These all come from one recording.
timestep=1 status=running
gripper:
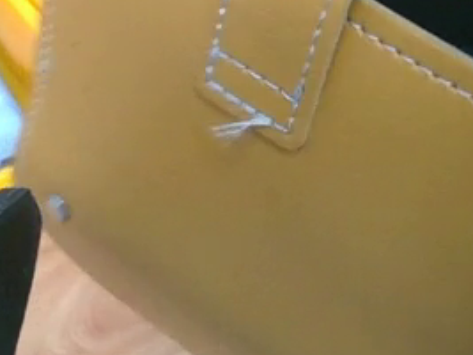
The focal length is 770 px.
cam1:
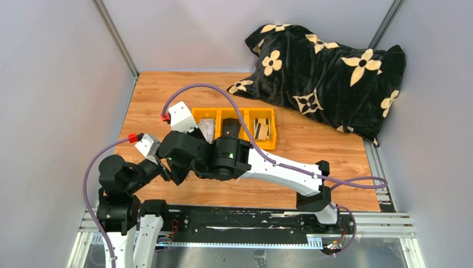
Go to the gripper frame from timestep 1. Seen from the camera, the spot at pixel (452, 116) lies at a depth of 96 millimetres.
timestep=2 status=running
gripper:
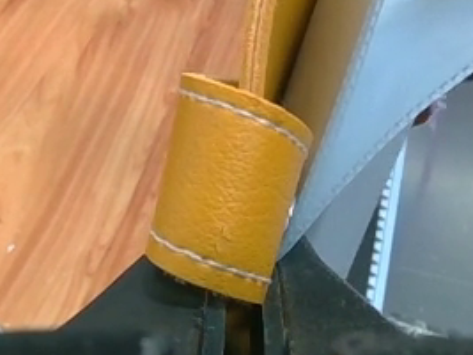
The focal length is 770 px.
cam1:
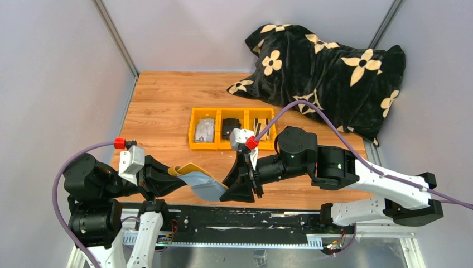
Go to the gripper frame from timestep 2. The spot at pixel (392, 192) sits 655 millimetres from the camera.
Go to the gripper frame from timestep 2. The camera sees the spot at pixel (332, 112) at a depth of 104 millimetres.
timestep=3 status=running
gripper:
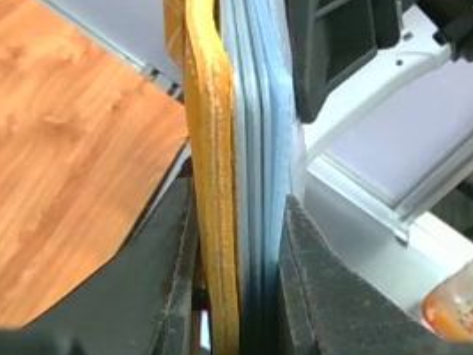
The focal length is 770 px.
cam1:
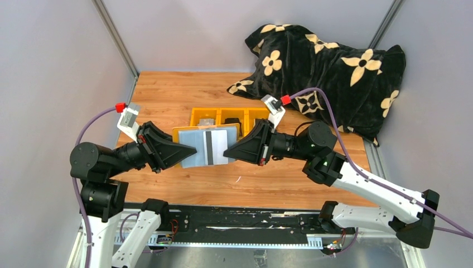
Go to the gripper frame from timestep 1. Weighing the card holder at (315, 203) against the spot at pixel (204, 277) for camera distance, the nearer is the card holder at (315, 203).
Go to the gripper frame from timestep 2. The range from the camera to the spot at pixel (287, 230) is 108 millimetres.
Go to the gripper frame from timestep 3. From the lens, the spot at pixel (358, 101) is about 629 millimetres away.
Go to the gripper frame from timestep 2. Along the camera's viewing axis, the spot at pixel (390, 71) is 122 millimetres out.
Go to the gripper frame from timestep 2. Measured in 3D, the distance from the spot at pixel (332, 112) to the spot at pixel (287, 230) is 17 millimetres.
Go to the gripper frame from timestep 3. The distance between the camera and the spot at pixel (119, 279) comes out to 98 millimetres.
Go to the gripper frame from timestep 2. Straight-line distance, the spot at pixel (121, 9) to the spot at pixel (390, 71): 649 millimetres.
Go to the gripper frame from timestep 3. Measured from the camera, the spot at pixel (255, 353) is 114 millimetres away.
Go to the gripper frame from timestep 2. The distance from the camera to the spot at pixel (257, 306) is 99 millimetres.
